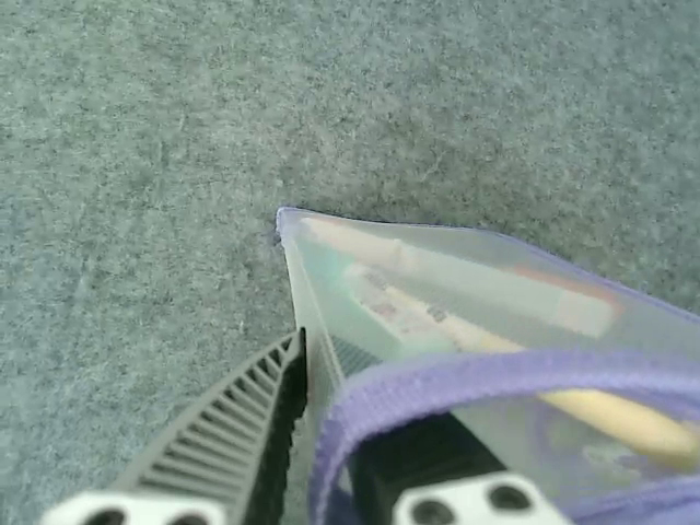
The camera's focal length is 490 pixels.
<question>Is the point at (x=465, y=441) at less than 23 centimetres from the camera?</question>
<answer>Yes</answer>
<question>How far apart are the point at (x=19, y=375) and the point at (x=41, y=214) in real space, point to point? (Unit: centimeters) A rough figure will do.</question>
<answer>8 centimetres or so.</answer>
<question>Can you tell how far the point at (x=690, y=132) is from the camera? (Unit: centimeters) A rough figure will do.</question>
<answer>About 35 centimetres from the camera.</answer>
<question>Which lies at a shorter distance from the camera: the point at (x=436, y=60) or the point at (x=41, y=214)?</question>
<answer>The point at (x=41, y=214) is nearer the lens.</answer>
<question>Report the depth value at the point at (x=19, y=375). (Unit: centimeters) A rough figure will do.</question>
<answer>Maybe 24 centimetres.</answer>
